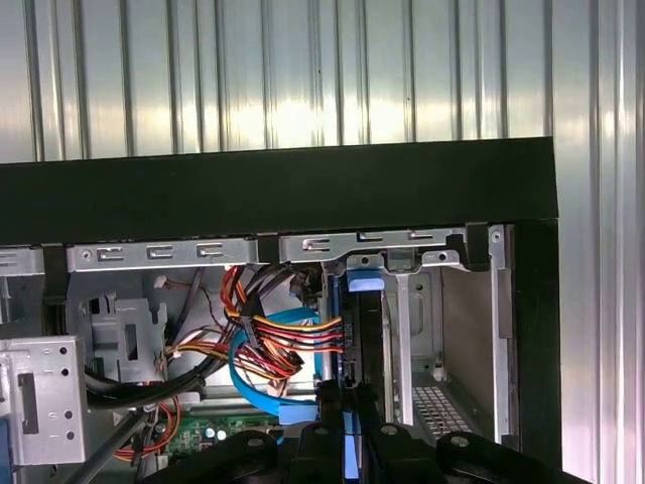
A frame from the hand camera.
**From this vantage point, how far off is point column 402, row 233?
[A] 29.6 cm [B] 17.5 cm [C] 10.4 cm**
[B] 17.5 cm

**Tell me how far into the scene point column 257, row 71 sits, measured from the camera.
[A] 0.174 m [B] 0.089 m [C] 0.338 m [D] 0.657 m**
[C] 0.338 m

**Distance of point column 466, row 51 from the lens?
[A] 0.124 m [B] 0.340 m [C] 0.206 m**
[B] 0.340 m

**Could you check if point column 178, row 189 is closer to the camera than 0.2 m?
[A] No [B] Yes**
[B] Yes

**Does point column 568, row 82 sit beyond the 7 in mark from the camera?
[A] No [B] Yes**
[B] Yes

